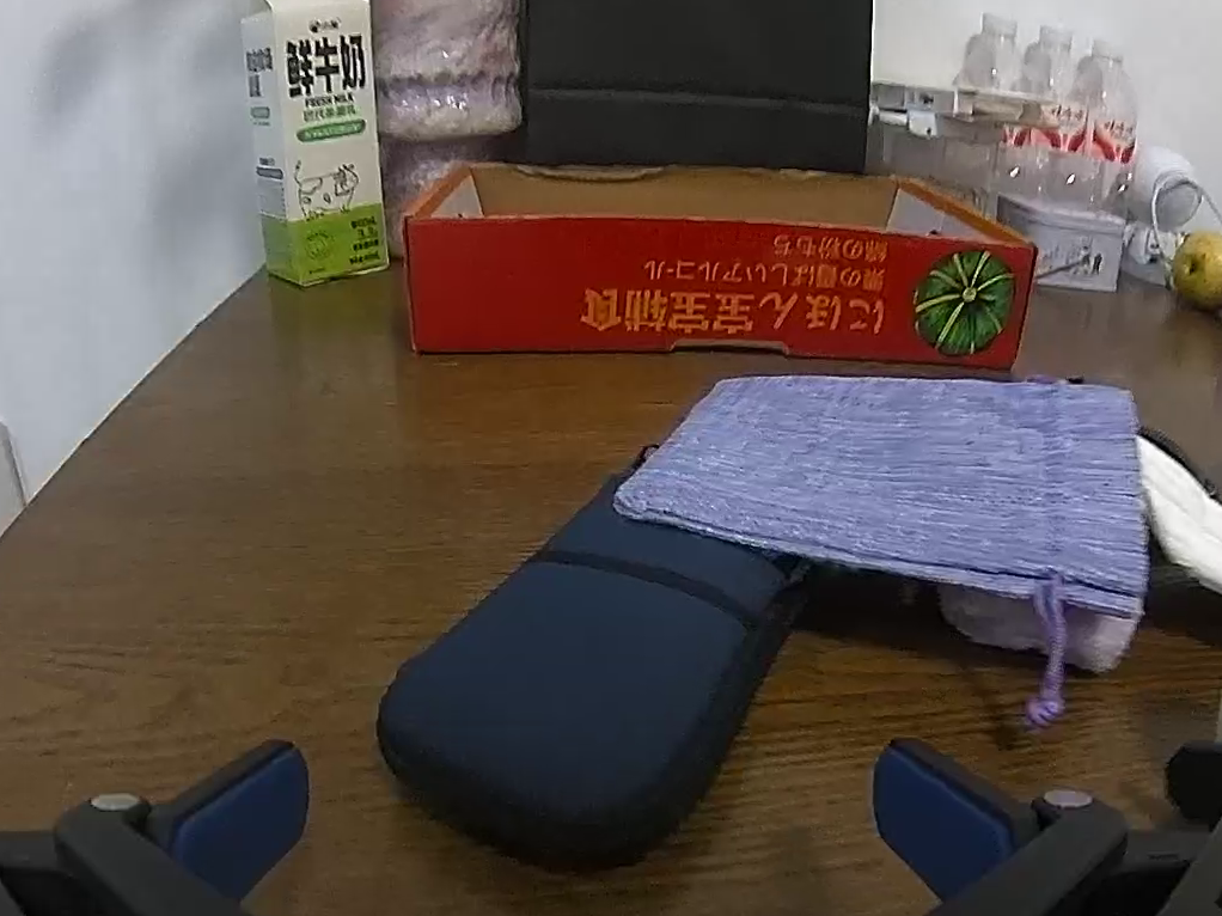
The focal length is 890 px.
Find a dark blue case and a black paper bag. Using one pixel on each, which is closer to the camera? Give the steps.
Dark blue case: at (584, 707), depth ≈ 17.8 cm
Black paper bag: at (700, 7), depth ≈ 55.7 cm
Depths: 17.8 < 55.7
Closer: dark blue case
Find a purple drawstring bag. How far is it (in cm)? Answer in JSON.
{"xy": [906, 477], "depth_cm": 23.3}
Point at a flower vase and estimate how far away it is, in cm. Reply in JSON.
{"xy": [441, 43], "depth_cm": 54.4}
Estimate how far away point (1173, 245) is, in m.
0.685
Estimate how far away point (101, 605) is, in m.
0.251
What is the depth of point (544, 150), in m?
0.601
